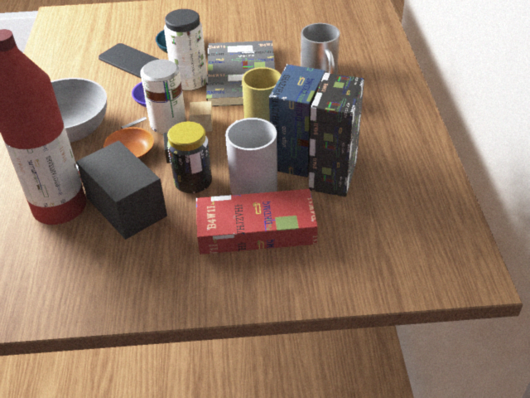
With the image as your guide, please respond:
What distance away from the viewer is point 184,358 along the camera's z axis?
1.92 metres

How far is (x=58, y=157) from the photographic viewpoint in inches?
38.07

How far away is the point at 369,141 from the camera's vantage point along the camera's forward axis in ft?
3.83

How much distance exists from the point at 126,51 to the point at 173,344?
936 mm

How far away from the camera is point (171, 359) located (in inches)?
75.72

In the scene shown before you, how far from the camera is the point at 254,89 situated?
43.05 inches

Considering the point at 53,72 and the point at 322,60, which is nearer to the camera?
the point at 322,60

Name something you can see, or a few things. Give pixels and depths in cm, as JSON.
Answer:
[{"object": "jar", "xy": [186, 46], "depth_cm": 121.8}]

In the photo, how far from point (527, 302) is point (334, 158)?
1.226ft

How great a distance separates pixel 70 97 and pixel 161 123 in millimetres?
200

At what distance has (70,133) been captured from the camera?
1131mm

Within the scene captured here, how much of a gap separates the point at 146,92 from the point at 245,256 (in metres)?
0.36

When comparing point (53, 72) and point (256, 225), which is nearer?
point (256, 225)

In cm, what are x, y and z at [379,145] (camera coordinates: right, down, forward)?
(20.1, -9.4, 115.9)

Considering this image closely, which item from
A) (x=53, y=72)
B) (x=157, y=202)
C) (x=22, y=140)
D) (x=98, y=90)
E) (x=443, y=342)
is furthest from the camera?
(x=443, y=342)

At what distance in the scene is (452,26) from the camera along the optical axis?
1.28 m

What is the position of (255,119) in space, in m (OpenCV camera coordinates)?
(-0.015, -0.124, 1.038)

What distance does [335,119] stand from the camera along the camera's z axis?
0.97m
